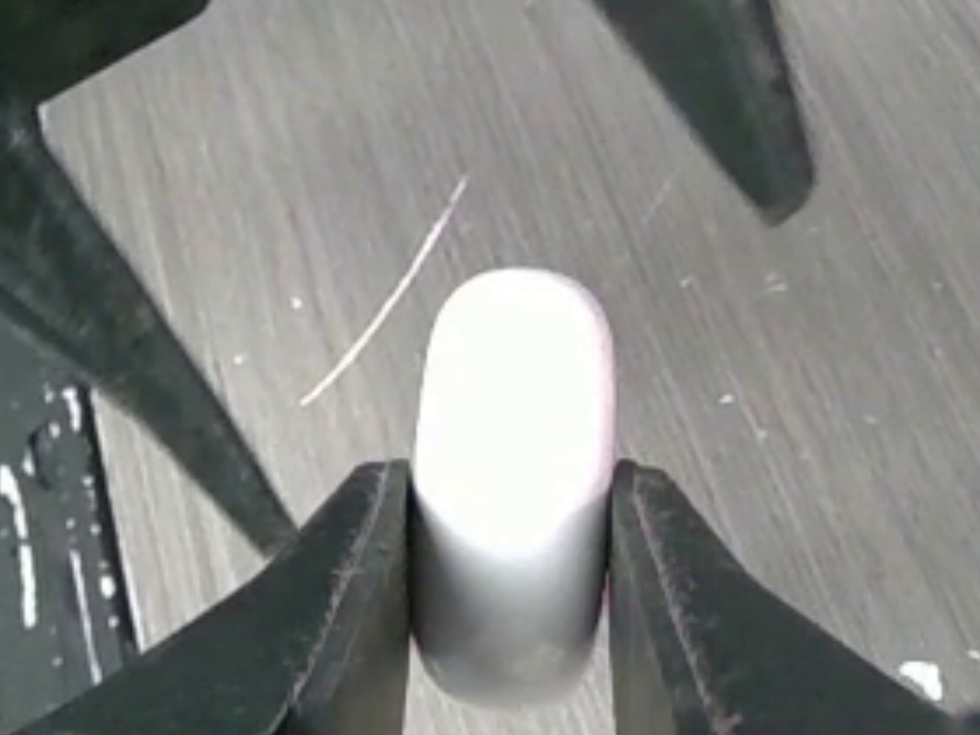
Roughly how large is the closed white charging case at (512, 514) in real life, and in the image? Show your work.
Real size ≈ 4.5 cm
Endpoints: (512, 271), (512, 705)
Size in the image = 705 - 271 = 434 px
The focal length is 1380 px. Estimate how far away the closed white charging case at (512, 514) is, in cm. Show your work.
Distance from the camera = focal length × real size / size in the image = 1380 × 4.5 / 434 = 14.3 cm
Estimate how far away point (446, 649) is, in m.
0.14
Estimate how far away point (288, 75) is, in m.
0.42
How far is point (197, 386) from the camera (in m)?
0.17
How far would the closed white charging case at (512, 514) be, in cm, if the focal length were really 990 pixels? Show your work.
Distance from the camera = focal length × real size / size in the image = 990 × 4.5 / 434 = 10.3 cm
